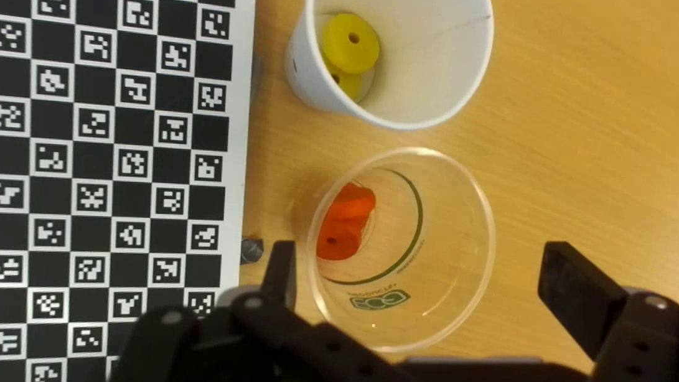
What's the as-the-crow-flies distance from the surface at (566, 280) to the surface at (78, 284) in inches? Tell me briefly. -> They're about 9.3 inches apart.
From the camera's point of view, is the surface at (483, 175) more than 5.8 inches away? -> Yep
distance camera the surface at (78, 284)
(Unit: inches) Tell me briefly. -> About 9.6 inches.
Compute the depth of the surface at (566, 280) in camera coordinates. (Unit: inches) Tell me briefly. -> The surface at (566, 280) sits about 5.6 inches away.
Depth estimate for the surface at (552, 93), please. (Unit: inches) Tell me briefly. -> Somewhere near 13.4 inches.
